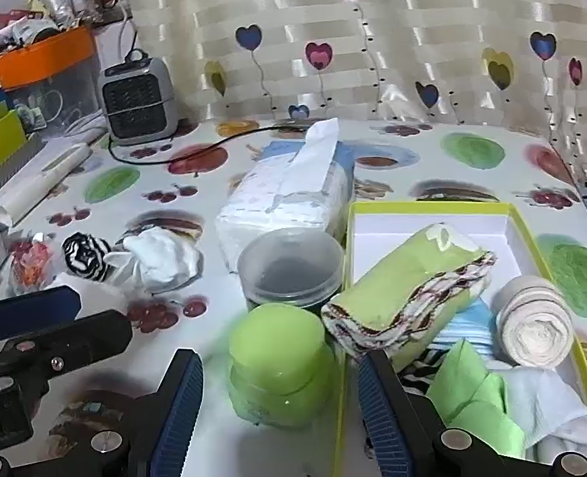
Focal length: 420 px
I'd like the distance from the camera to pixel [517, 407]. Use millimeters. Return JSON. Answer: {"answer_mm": 174}
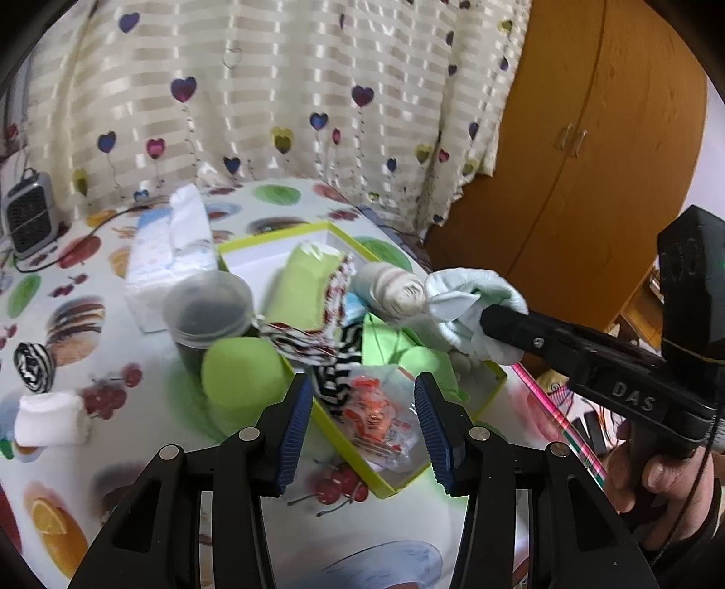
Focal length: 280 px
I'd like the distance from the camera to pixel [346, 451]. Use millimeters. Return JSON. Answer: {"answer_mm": 162}
